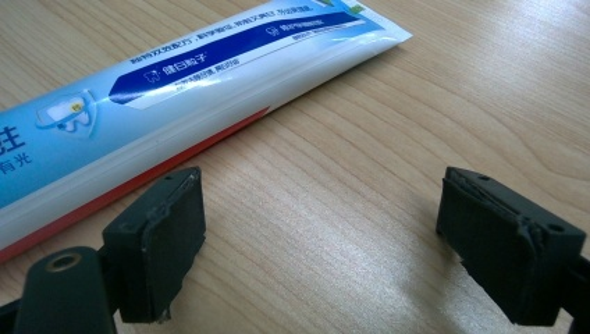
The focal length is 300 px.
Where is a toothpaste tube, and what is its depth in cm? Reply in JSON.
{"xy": [105, 132], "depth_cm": 9.0}
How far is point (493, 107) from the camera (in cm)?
12.8
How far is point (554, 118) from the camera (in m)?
0.125
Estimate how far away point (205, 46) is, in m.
0.107
